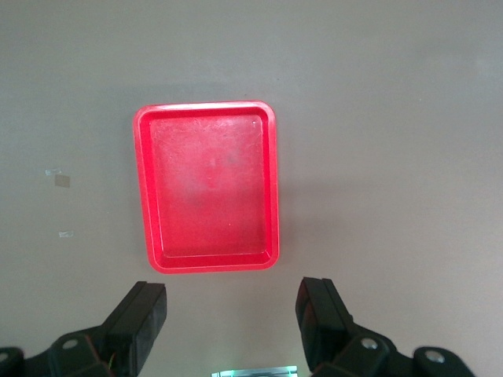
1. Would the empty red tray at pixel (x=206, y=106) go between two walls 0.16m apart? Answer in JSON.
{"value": false}
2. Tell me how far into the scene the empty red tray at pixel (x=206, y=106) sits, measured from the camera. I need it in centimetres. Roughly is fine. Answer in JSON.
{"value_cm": 56}
